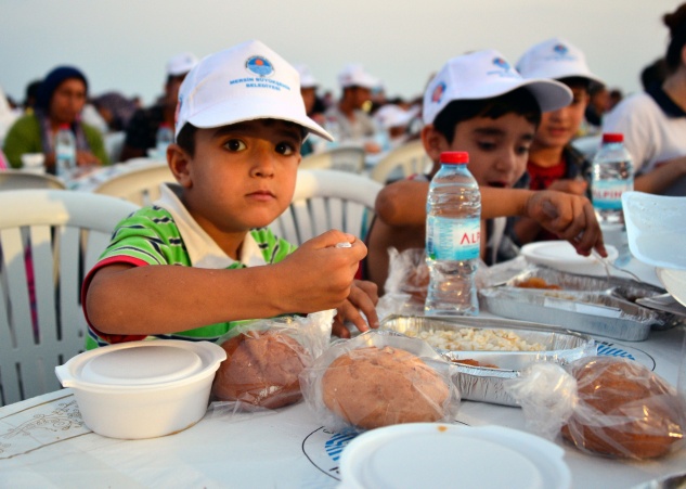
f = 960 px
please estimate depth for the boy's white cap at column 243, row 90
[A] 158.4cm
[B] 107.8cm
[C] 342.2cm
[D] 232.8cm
[B] 107.8cm
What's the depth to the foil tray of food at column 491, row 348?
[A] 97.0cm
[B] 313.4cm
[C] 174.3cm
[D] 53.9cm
[A] 97.0cm
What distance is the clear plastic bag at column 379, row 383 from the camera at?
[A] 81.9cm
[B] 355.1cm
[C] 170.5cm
[A] 81.9cm
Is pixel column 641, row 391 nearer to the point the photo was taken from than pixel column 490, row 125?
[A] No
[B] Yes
[B] Yes
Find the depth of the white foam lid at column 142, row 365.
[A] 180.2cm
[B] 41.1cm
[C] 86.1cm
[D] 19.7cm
[C] 86.1cm
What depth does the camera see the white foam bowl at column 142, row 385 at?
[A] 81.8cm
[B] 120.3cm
[A] 81.8cm
